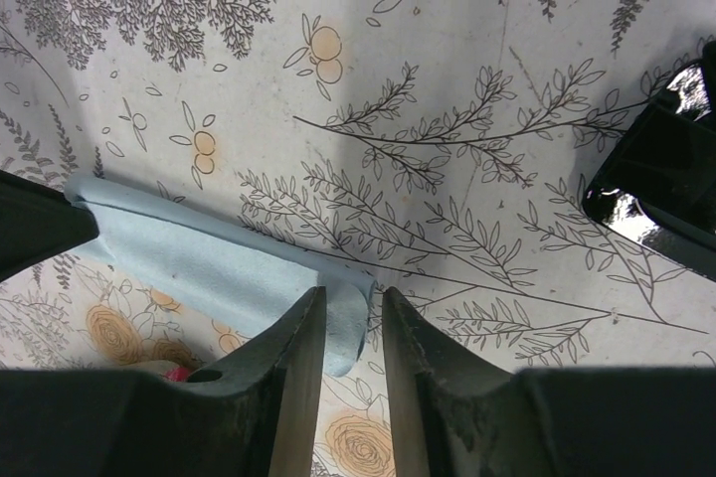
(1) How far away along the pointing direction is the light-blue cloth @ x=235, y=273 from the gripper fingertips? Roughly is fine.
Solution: The light-blue cloth @ x=235, y=273 is 0.02 m ahead.
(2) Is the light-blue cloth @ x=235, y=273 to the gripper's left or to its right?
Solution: Going by the photo, left.
